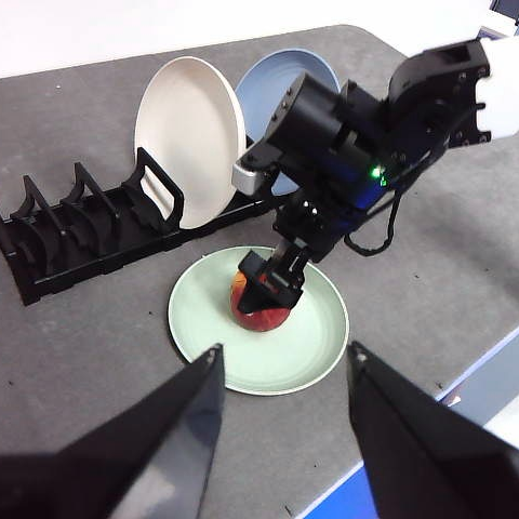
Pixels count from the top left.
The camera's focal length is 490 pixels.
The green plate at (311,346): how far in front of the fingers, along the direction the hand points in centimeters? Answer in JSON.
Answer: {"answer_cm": 36.4}
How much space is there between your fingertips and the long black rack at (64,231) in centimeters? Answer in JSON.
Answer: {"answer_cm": 44.0}
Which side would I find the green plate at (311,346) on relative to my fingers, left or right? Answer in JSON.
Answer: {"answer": "right"}
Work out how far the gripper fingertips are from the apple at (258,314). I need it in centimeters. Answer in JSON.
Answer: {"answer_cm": 37.7}
